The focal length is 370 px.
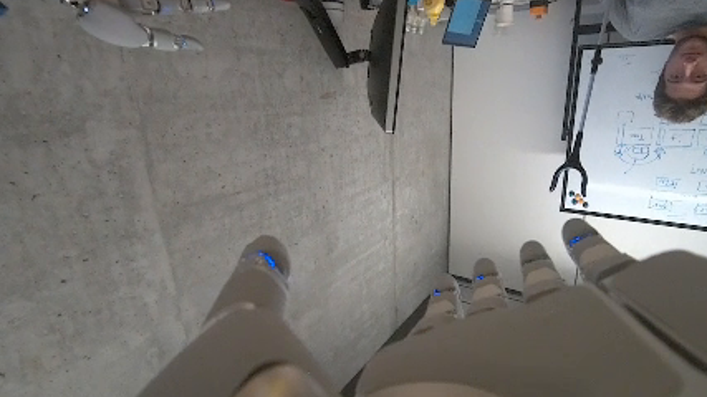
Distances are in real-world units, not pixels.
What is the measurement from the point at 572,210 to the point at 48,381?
2171 mm

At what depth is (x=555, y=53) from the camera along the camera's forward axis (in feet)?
6.57

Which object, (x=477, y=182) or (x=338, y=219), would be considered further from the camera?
(x=477, y=182)

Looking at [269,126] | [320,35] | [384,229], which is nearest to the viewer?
[320,35]

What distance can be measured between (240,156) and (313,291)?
61.3 centimetres

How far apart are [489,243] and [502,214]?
232mm

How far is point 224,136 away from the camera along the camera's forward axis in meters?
1.16

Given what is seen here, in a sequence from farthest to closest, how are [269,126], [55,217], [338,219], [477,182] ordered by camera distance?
1. [477,182]
2. [338,219]
3. [269,126]
4. [55,217]

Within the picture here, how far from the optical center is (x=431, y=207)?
93.42 inches

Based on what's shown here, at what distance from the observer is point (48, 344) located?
86.5cm

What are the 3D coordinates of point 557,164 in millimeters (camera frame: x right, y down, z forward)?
(1237, -188, 2106)

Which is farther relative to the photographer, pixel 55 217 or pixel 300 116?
pixel 300 116

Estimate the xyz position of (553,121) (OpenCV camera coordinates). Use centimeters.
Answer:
(118.8, -41.7, 206.9)

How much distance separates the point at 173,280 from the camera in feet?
3.52

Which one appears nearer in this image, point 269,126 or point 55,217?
point 55,217

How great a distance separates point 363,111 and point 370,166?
0.24 meters

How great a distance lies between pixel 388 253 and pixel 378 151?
530mm

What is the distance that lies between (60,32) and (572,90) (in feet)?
6.45

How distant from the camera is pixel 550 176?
214.2 cm

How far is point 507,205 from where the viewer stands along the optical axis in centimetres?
235.0

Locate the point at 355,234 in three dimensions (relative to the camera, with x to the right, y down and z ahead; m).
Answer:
(0.017, 0.157, 1.737)

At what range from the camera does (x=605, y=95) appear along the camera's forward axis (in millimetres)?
1713

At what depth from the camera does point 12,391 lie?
824mm
